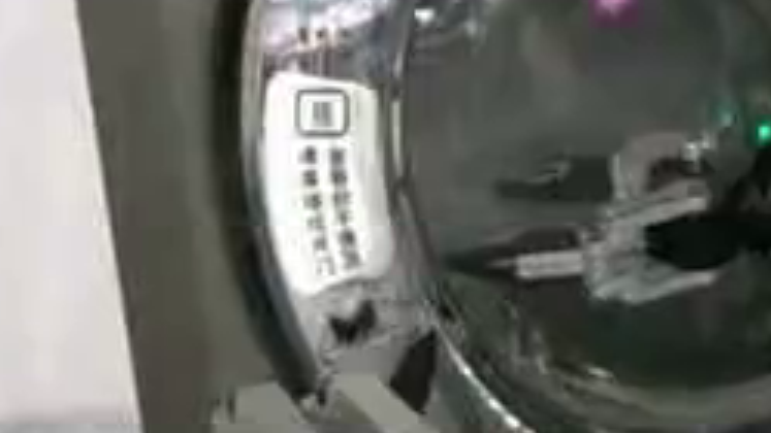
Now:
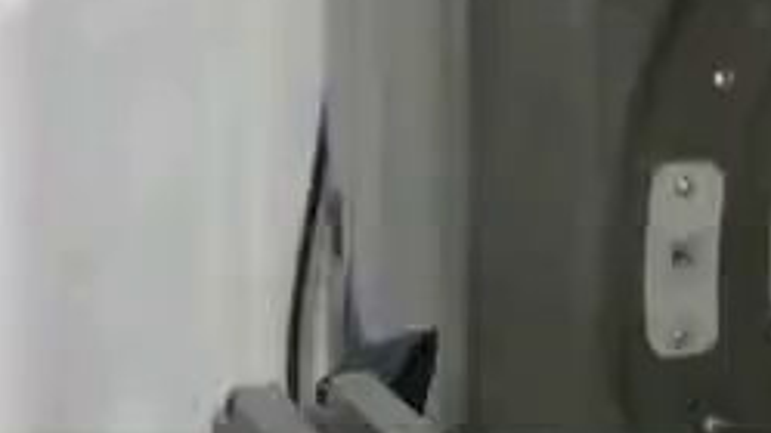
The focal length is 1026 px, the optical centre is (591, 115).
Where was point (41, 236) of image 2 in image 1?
out of view
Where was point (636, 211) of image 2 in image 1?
[231, 128]
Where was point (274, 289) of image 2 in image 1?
hidden
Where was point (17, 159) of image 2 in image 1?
out of view
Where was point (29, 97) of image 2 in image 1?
out of view
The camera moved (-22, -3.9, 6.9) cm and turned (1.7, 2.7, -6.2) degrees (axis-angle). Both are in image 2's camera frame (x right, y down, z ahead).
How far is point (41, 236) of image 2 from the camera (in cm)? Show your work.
Match in image 1: out of view, so can't triangulate
Estimated depth ≈ 106.0 cm
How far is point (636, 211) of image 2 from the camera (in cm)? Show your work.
Match in image 1: (231, 128)
Lens distortion: small
Corrected for the turn = (231, 128) rotated by (-1.7, -2.7, 6.2) degrees = (175, 117)
Parallax in x = 175 − 636 = -461 px
Pixels from centre = 175 − 591 = -416 px
Depth = (focal length × move right − pixels from centre × move ahead) ÷ parallax = (1026 × (-22) − (-416) × 6.9) ÷ (-461) = (-22572 − (-2870.4)) ÷ (-461) = -19701.6 ÷ (-461) = 42.7 cm
